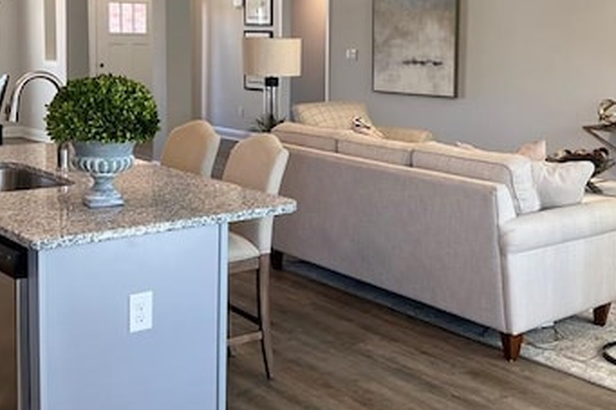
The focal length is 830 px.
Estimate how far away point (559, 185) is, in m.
4.000
